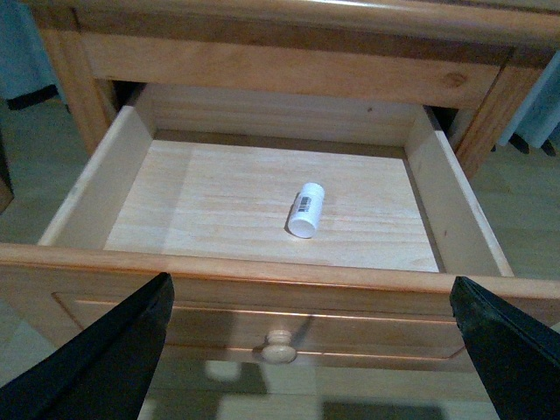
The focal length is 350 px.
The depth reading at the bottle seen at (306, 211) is 13.7 inches.
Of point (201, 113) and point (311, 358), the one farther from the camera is point (201, 113).
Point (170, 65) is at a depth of 12.4 inches.
